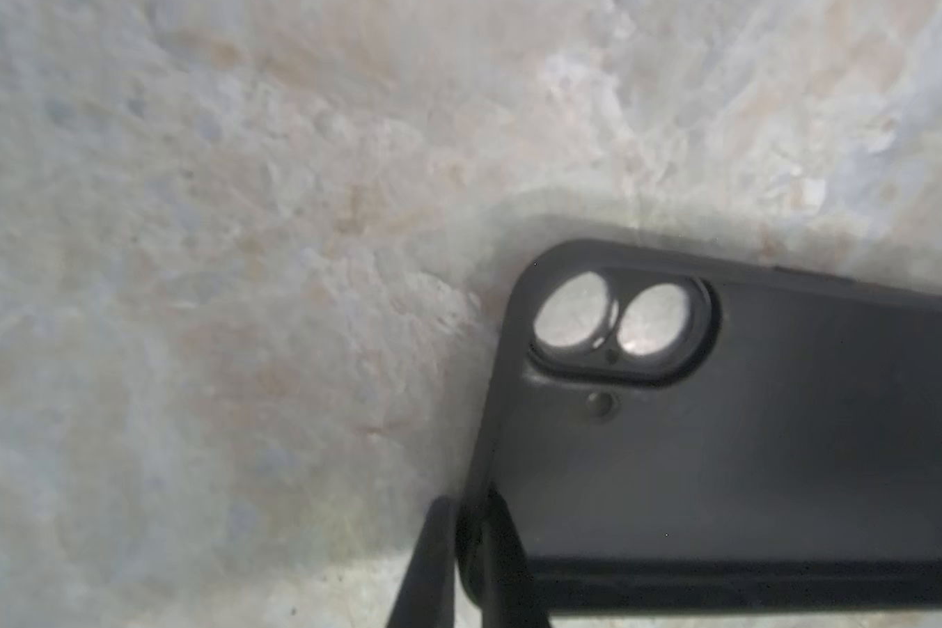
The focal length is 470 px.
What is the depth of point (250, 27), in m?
0.069
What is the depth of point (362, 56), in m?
0.072
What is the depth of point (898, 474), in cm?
11.4
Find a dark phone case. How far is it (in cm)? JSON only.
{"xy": [801, 473], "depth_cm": 10.8}
